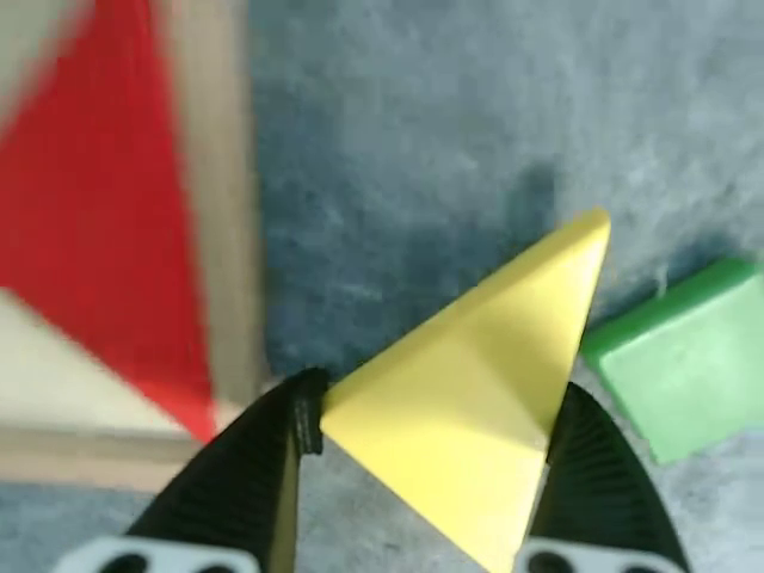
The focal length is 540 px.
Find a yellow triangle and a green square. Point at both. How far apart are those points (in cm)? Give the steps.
Yellow triangle: pixel (473, 394), depth: about 10.5 cm
Green square: pixel (673, 370), depth: about 10.6 cm
Difference across the image: about 4.0 cm
Depth difference = 10.6 - 10.5 = 0.1 cm
Distance = sqrt(difference across the image^2 + depth difference^2) = sqrt(4.0^2 + 0.1^2) = 4.0 cm
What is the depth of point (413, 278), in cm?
11.4
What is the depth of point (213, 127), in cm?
9.3
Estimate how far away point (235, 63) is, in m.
0.088
